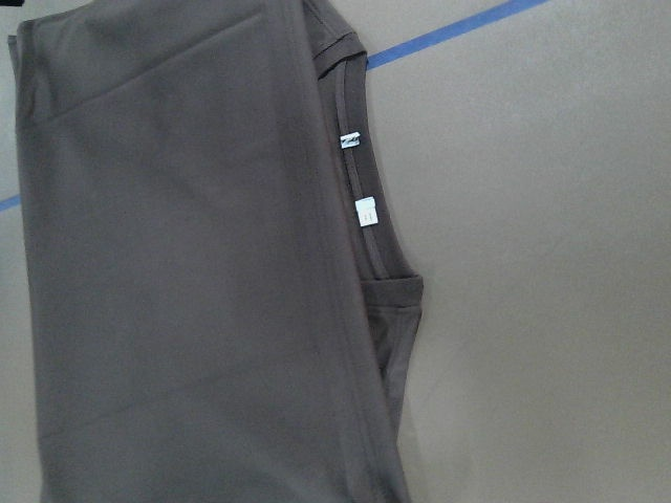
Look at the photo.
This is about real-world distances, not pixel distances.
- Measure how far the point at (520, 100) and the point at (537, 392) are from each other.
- Around 180 mm, point to point.
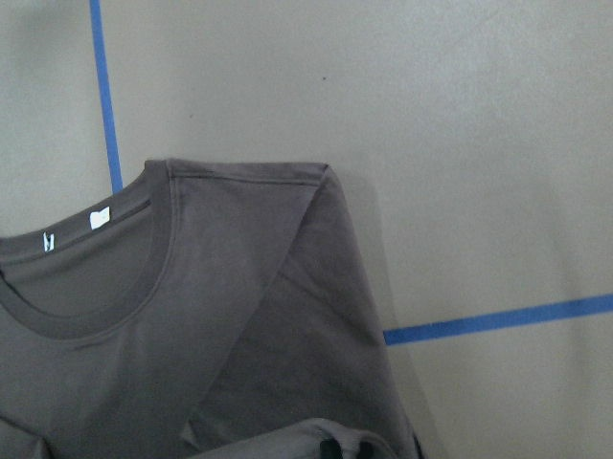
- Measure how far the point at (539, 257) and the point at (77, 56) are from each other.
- Around 392 mm, point to point.
